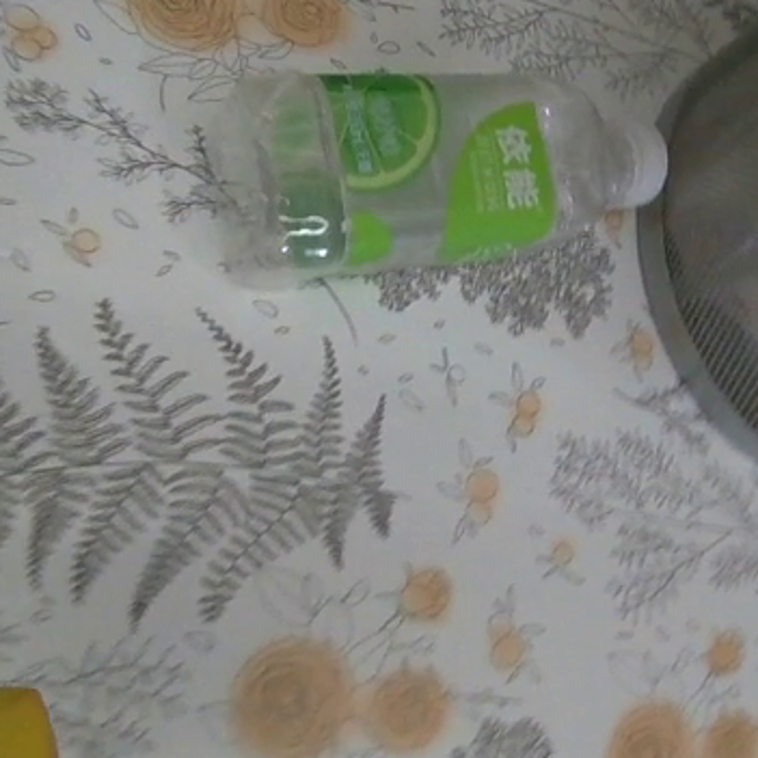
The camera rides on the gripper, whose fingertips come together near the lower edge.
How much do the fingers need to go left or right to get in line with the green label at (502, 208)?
Right by 1.2 centimeters.

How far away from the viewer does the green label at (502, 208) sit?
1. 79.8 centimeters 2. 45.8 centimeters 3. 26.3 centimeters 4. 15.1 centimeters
3

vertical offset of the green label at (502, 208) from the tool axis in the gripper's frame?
Up by 1.5 centimeters.

